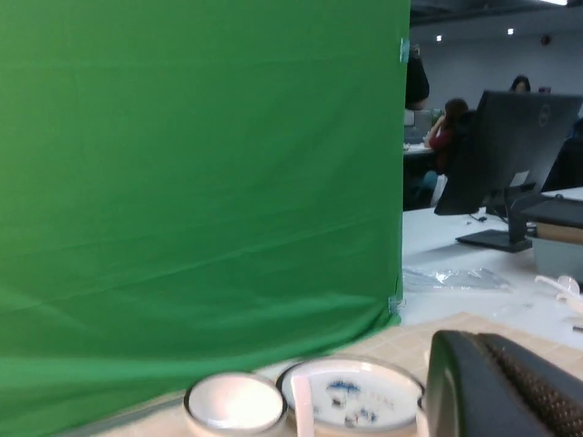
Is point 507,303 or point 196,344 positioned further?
point 507,303

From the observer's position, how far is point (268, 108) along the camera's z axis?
2.384ft

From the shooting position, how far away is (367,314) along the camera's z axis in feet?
2.968

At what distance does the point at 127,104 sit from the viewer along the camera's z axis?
0.616m

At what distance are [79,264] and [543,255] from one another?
3.259 ft

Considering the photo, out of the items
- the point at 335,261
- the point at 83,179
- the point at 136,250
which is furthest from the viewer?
the point at 335,261

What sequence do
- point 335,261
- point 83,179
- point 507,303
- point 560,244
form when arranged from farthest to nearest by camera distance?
point 560,244
point 507,303
point 335,261
point 83,179

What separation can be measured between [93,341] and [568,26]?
20.717ft

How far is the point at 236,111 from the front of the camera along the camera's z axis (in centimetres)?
70.0

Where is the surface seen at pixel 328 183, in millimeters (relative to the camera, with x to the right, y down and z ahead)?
(54, -51, 808)

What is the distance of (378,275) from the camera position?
0.904m

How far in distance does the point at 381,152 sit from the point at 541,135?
82.9 cm

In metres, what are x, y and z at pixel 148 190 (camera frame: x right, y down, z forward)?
(-0.171, -0.034, 0.648)

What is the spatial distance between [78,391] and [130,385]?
6.3cm

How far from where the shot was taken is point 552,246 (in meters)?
1.202

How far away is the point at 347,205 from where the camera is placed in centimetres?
83.7

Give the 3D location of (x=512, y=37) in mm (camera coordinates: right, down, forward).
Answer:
(2345, -1920, 5998)

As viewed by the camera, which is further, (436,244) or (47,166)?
(436,244)

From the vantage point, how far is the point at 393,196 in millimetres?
889

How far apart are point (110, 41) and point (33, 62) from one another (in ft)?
0.278

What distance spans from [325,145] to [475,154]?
0.657 metres

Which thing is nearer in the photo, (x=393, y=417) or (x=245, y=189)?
(x=393, y=417)

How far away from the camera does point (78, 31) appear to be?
57.2 cm
